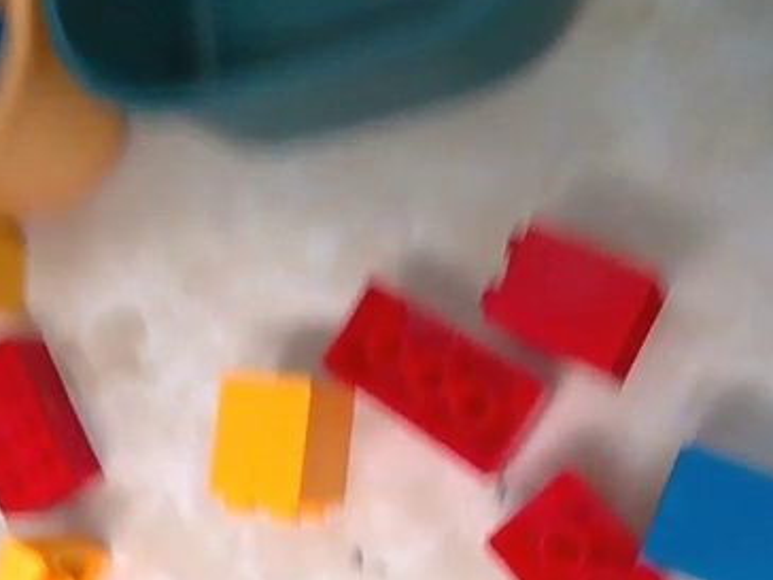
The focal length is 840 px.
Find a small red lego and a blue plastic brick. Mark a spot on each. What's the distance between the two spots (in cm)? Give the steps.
Small red lego: at (580, 304), depth ≈ 22.4 cm
Blue plastic brick: at (735, 527), depth ≈ 20.7 cm
Offset across the image ≈ 6.7 cm
Depth offset = 22.4 - 20.7 = 1.7 cm
Total distance = √(offset across the image² + depth offset²) = √(6.7² + 1.7²) = 6.9 cm
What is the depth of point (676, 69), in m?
0.253
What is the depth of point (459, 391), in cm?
24.3
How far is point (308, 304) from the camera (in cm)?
28.6
